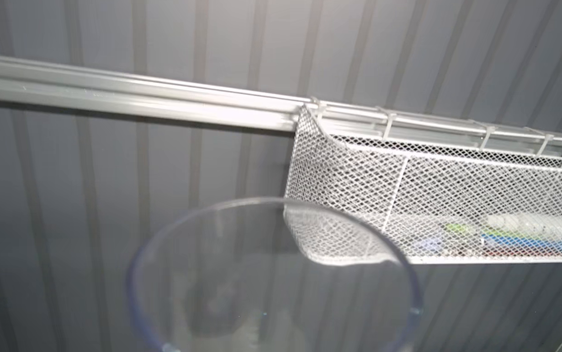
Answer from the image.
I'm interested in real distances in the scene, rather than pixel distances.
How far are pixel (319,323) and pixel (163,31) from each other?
They're about 301 millimetres apart.
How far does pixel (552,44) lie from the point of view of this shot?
Close to 420 millimetres.
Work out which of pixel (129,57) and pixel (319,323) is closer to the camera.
Pixel (319,323), by the look of it.
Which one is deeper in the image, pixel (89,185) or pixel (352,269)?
I'd go with pixel (89,185).
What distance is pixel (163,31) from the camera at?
That's 300 millimetres.
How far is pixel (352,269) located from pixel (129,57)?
306 millimetres or so.
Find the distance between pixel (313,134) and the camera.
Maybe 299 millimetres.
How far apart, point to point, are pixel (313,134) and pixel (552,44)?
It's about 347 millimetres.
